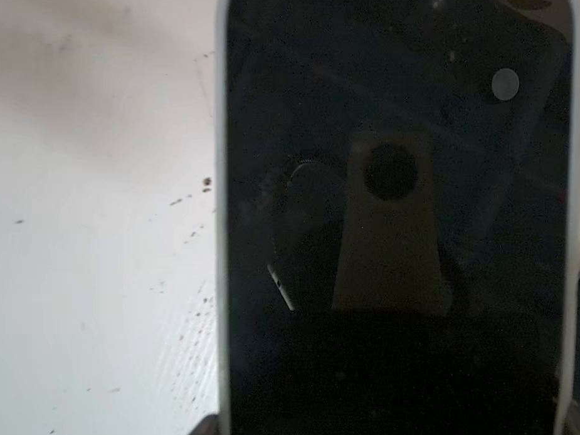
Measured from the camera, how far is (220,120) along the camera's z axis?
0.297ft

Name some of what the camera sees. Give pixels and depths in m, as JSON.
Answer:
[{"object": "phone case", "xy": [220, 223], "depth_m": 0.093}]

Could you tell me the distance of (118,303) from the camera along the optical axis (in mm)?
248

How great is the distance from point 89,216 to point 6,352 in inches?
3.43

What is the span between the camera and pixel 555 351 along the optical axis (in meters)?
0.078

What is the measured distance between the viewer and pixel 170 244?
235 mm

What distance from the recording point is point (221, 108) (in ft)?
0.296

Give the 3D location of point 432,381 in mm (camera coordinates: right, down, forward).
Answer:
(29, 32, 83)

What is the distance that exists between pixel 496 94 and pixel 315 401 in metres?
0.070

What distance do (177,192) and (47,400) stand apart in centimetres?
12.9

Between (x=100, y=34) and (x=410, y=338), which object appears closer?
(x=410, y=338)

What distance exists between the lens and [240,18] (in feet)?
0.288

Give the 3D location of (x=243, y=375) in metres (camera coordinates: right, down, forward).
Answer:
(-0.008, 0.030, 0.093)

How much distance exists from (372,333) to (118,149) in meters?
0.199

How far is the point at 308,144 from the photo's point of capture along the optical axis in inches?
3.39

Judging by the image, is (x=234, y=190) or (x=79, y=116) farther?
(x=79, y=116)

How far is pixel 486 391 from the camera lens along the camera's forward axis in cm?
8.1

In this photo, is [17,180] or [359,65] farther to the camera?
[17,180]
